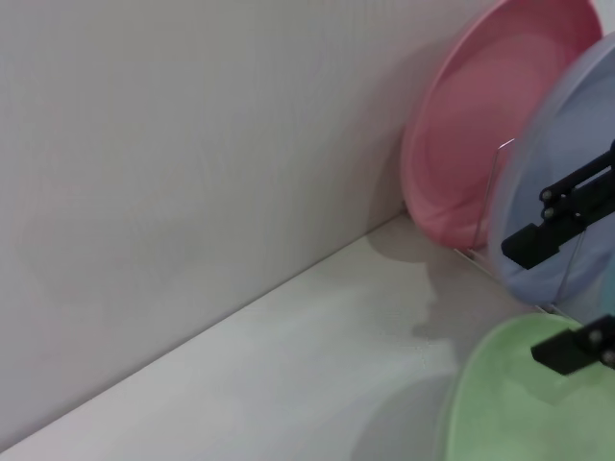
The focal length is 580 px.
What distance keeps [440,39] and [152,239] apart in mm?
240

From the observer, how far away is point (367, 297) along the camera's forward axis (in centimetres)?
45.7

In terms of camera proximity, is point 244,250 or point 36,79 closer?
point 36,79

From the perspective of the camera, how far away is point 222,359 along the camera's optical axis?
43.3 cm

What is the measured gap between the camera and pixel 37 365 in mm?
372

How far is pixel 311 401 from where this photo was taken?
400mm

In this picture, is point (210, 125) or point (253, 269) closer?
point (210, 125)

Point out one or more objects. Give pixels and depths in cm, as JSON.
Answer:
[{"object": "pink plate", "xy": [480, 124], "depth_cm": 44.6}, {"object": "lavender plate", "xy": [563, 154], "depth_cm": 37.2}]

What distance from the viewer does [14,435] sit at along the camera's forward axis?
0.40 metres

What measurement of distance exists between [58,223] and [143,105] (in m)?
0.08

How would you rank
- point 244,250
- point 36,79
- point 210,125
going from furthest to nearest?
point 244,250 > point 210,125 > point 36,79

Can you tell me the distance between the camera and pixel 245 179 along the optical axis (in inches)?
14.97

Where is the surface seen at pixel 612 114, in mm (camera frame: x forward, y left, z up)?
(378, -199, 76)

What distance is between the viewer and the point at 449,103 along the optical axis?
41.9 centimetres

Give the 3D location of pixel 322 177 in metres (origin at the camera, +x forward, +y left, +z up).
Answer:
(0.425, -0.015, 0.041)

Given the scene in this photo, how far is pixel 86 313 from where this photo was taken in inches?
14.57

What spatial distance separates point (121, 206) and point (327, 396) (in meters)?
0.19

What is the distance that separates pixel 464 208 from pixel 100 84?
296 millimetres
